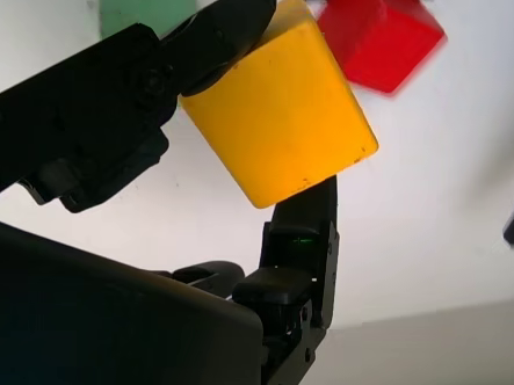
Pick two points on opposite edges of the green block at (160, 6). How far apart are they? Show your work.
Actual span ~ 4.6 cm
Endpoints: (99, 10), (195, 4)
Span in pixels = sqrt((195 - 99)**2 + (10 - 4)**2) = 96 px
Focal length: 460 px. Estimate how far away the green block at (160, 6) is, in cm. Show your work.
Depth = focal length * actual span / span in pixels = 460 * 4.6 / 96 = 22.0 cm
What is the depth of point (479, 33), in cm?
30.2
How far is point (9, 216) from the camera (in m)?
0.364
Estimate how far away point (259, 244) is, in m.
0.468
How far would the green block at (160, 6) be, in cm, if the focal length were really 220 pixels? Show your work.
Depth = focal length * actual span / span in pixels = 220 * 4.6 / 96 = 10.5 cm
